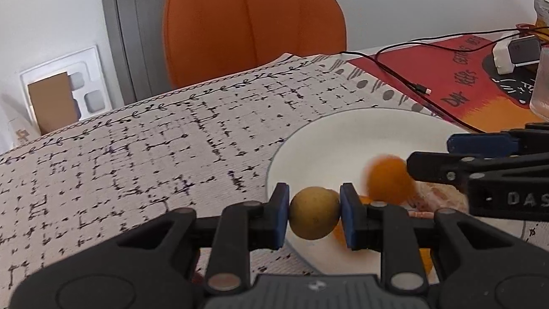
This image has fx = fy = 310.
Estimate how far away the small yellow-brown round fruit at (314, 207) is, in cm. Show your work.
Actual span ~ 2.3 cm
Endpoints: (314, 186), (314, 240)
Span in pixels = 240 - 186 = 54 px
Depth = focal length * actual span / span in pixels = 310 * 2.3 / 54 = 13.2 cm
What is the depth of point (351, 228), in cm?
10.0
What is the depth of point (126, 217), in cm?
22.0
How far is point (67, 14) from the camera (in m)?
1.063
